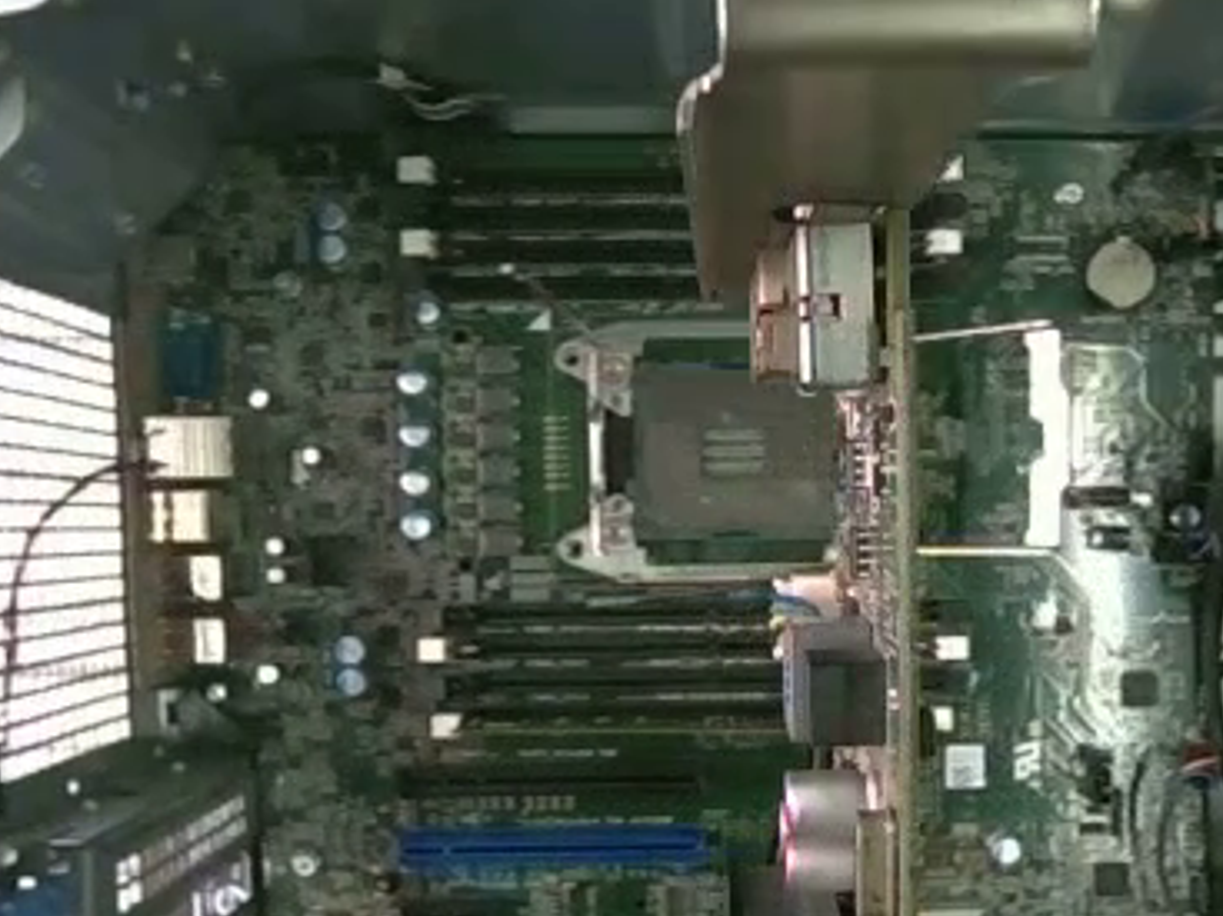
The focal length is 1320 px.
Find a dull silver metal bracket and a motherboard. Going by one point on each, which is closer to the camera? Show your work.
Dull silver metal bracket: at (878, 11), depth ≈ 8.8 cm
Motherboard: at (501, 527), depth ≈ 38.2 cm
Comparison: 8.8 < 38.2
Closer: dull silver metal bracket
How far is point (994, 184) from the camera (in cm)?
37.9
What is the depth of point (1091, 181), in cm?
38.1
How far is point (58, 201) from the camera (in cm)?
28.2
